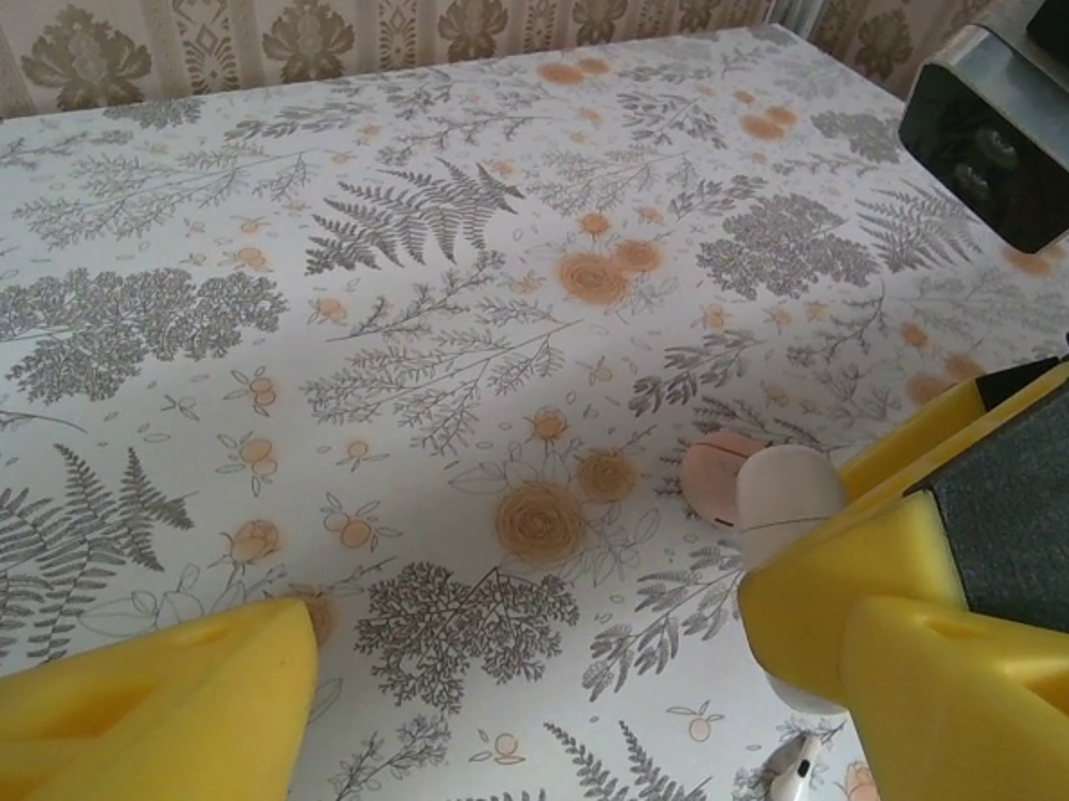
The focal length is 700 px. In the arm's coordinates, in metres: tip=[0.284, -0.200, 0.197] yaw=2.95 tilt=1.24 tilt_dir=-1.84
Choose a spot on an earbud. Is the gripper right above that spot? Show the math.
Earbud: at (790, 767)
Spot straight below the gripper: below the picture
Offset right in the picture ≈ 0.107 m
Offset up in the picture ≈ 0.033 m
Picture right, in the arm's axes = (cos(yaw), sin(yaw)) = (cos(2.95), sin(2.95)) = (-0.982, 0.190)
Picture up, in the arm's axes = (-sin(yaw), cos(yaw)) = (-0.190, -0.982)
Move = offset right × picture right + offset up × picture up = 0.107 × (-0.982, 0.190) + 0.033 × (-0.190, -0.982) = (-0.111, -0.012) m
Target = tip + move = (0.284, -0.200) + (-0.111, -0.012) = (0.173, -0.212) m
Length of the move = √((-0.111)² + (-0.012)²) = 0.112 m
Lined up (within 0.02 m)? 0.112 ≥ 0.02, so no
